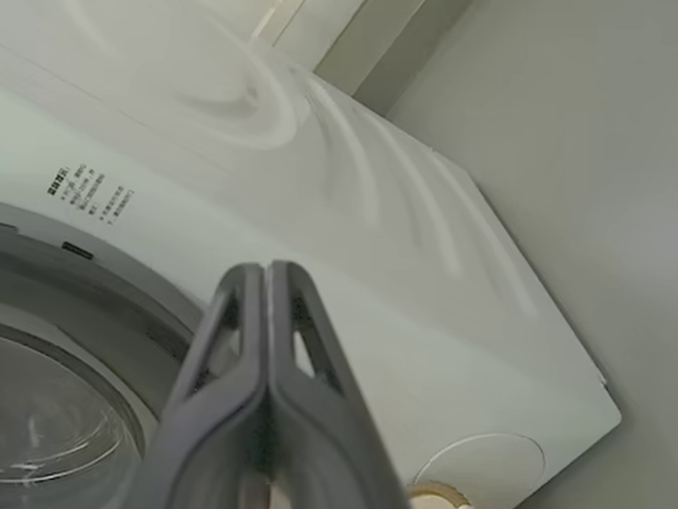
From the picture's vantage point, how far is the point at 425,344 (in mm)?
518

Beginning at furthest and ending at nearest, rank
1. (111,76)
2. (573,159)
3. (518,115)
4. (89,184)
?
(518,115)
(573,159)
(111,76)
(89,184)

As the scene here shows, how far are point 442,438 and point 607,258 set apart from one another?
0.281m

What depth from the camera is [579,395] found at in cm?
57.7

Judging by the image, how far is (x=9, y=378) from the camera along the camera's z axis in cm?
50.5

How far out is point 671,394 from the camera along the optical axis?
0.615 meters

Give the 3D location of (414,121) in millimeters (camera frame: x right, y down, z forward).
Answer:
(118, -222, 1209)

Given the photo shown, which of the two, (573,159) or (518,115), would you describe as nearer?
(573,159)

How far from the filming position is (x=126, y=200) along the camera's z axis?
0.424m

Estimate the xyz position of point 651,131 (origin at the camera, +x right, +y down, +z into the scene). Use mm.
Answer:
(309, -125, 764)

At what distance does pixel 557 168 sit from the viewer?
860 mm

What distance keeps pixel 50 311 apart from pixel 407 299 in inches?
9.30

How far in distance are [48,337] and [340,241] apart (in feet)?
0.678

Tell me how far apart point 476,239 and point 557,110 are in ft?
0.896

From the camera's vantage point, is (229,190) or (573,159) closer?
(229,190)

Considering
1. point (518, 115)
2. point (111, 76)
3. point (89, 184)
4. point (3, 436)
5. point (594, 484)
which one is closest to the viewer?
point (89, 184)

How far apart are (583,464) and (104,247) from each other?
1.486ft

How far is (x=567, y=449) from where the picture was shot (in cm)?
60.3

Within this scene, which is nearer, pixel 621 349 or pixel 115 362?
pixel 115 362

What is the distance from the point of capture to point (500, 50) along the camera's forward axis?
42.57 inches

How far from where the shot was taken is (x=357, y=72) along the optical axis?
1255mm

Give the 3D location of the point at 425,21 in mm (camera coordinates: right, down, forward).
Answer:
(137, -390, 1207)

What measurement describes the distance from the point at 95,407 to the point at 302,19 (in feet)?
3.346
